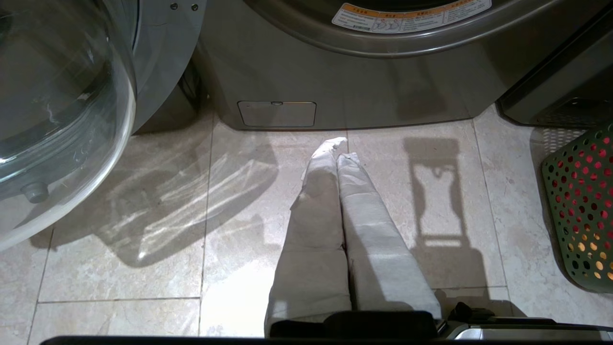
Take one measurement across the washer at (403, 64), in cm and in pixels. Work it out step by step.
Physical size ~ 62.6 cm
Opposite edges: (197, 64), (537, 64)
Size in the image = 537 - 197 = 340 px
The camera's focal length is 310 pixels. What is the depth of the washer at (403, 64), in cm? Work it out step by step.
Depth = focal length * physical size / size in the image = 310 * 62.6 / 340 = 57.1 cm
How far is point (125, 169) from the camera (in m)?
0.723
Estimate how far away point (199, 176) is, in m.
0.727
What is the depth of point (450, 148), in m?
0.776
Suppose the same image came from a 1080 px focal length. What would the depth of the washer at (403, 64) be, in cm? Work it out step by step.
Depth = focal length * physical size / size in the image = 1080 * 62.6 / 340 = 198.8 cm
